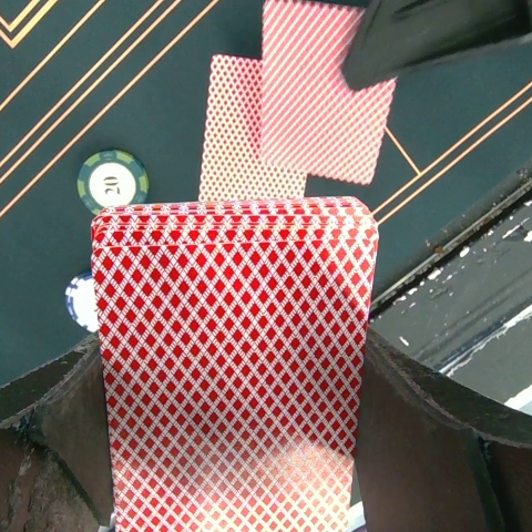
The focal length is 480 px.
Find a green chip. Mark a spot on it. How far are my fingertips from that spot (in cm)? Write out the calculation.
Where the fingertips would meet: at (240, 326), depth ≈ 14.9 cm
Green chip: at (113, 176), depth ≈ 27.7 cm
Ahead = object depth - fingertip depth = 27.7 - 14.9 = 12.8 cm
Right of the fingertips ≈ -7.5 cm
Down from the fingertips ≈ -7.2 cm
Distance = sqrt(ahead^2 + right^2 + down^2) = sqrt(12.8^2 + (-7.5)^2 + (-7.2)^2) = 16.5 cm
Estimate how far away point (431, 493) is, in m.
0.080
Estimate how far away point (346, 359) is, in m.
0.114
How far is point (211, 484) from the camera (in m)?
0.121
